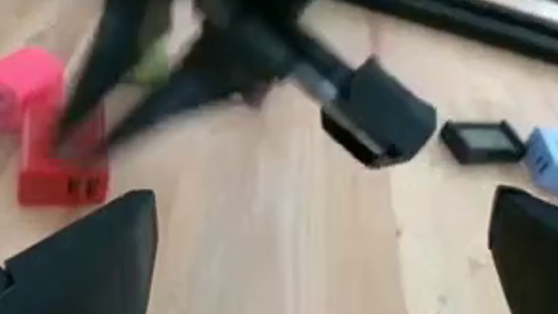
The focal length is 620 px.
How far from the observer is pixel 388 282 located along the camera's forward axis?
349mm

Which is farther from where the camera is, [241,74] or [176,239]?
[176,239]

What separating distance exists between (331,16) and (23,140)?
33.3cm

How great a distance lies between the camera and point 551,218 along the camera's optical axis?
91 millimetres

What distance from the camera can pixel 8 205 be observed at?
0.309 meters

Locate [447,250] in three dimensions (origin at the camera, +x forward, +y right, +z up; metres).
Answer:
(0.382, 0.103, -0.056)

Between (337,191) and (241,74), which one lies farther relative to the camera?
(337,191)

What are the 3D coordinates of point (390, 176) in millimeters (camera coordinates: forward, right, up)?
(417, 75, -13)

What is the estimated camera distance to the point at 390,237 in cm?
37.5

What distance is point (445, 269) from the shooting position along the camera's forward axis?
1.211ft

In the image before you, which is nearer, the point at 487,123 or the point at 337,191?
the point at 337,191

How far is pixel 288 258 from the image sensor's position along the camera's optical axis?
0.339 meters

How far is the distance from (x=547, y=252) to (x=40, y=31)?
400mm

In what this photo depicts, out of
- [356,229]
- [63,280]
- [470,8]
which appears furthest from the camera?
[470,8]

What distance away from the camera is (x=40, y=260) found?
75 millimetres

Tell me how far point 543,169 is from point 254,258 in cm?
24.5

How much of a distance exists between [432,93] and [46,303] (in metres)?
0.477

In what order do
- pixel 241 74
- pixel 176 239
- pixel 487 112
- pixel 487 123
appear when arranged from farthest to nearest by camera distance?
1. pixel 487 112
2. pixel 487 123
3. pixel 176 239
4. pixel 241 74

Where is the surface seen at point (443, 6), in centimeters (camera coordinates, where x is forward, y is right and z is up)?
(61.0, 16.6, 15.2)

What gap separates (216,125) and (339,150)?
0.086 metres

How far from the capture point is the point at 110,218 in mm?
91

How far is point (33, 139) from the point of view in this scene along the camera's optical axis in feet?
1.010

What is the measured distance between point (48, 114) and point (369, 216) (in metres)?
0.198
